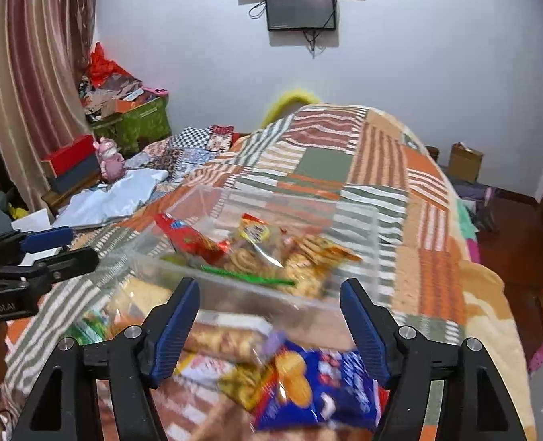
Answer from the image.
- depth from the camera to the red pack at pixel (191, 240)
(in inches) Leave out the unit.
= 9.0
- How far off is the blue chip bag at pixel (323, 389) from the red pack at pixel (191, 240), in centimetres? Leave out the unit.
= 17.5
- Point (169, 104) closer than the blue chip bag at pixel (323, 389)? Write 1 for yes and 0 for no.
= 0
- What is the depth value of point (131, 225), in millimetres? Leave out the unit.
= 398
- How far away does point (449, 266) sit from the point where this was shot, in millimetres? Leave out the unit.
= 279
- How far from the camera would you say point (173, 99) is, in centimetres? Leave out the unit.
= 161.9
